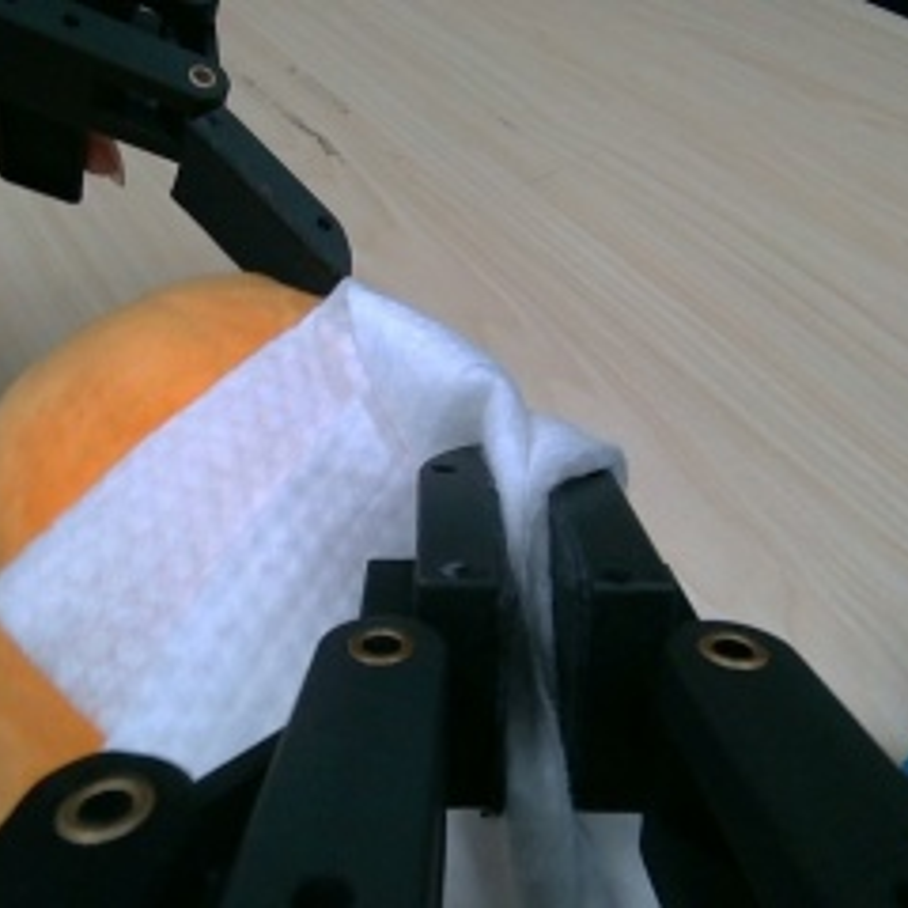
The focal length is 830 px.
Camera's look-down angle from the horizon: 51°
